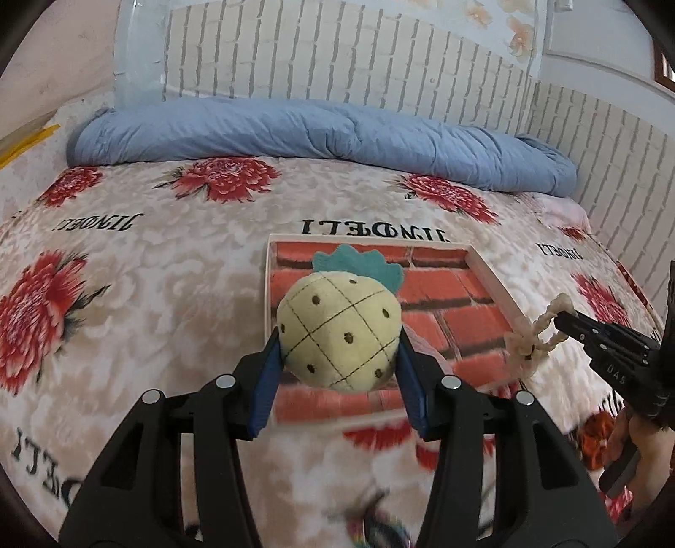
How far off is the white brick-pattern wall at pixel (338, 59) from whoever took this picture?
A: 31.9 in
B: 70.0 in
A

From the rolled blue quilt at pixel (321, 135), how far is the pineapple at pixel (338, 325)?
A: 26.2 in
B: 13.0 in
A

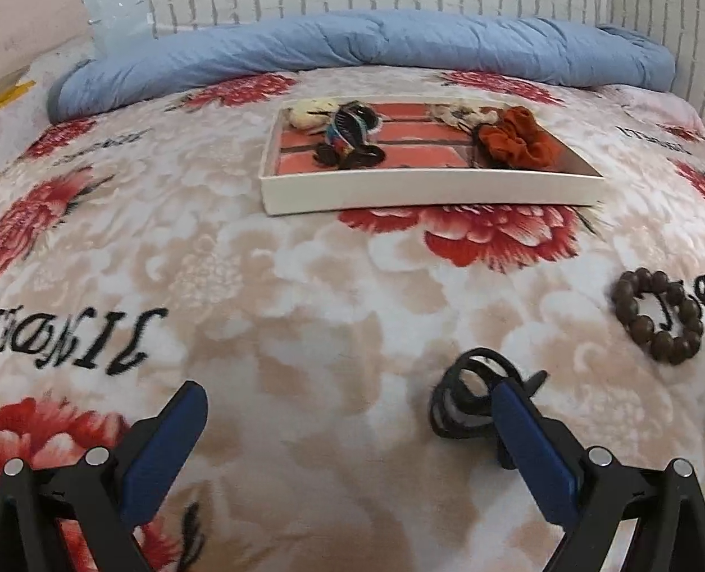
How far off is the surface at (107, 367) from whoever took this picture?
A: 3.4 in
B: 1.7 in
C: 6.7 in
C

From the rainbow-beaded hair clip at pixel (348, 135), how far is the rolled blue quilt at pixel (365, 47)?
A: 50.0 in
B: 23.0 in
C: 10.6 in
B

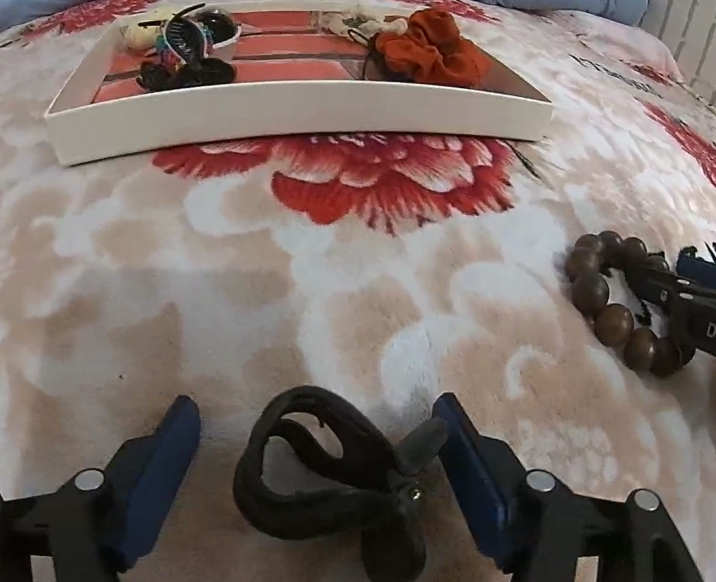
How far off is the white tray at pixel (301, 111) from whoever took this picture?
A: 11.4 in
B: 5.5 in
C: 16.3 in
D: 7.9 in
D

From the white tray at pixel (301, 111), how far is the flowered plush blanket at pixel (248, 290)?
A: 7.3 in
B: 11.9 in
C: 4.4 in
C

